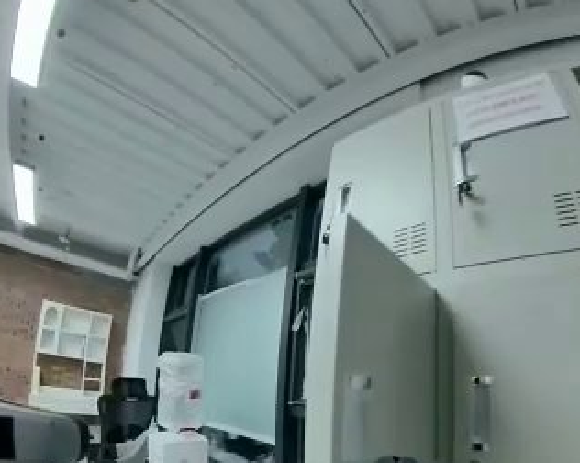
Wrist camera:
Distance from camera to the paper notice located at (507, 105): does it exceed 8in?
Yes.
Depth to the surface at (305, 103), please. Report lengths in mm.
1998mm.
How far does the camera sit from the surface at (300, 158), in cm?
206.0cm.
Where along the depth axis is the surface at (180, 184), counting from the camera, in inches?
119.1in.
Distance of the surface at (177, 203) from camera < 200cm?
No.
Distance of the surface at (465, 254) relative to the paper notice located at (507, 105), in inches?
13.5in.
